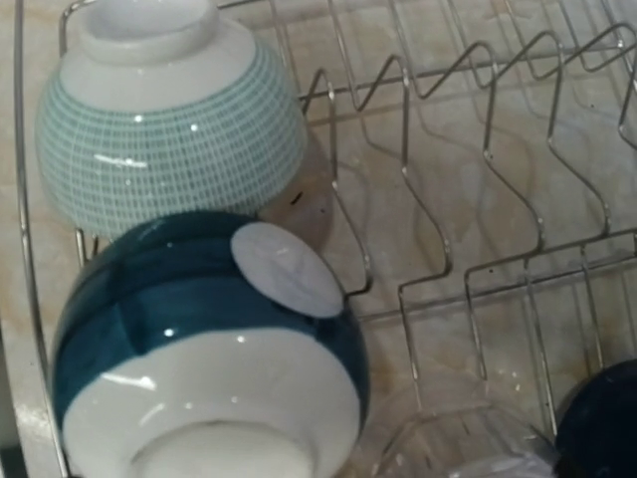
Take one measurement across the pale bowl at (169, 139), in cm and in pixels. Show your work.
Physical span ≈ 10.0 cm
Edges: (35, 119), (303, 119)
Apparent span = 303 - 35 = 268 px
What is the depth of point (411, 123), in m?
0.261
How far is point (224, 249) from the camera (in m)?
0.146
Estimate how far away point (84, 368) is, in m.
0.131
